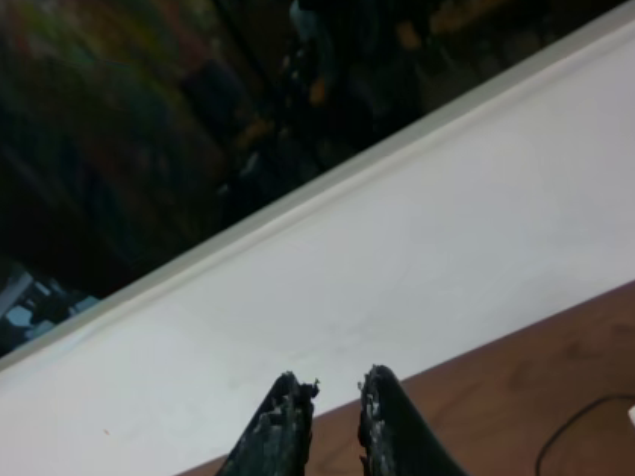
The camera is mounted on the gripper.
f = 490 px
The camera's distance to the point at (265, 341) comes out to 80.0 cm.
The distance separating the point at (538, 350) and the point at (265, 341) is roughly 42.4 cm.
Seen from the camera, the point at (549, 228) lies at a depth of 70.6 cm.
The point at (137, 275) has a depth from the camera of 85.1 cm.
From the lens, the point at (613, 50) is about 58.8 cm away.
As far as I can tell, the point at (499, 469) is 64.1 cm from the camera.
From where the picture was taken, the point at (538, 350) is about 74.8 cm away.
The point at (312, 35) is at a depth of 69.2 cm.
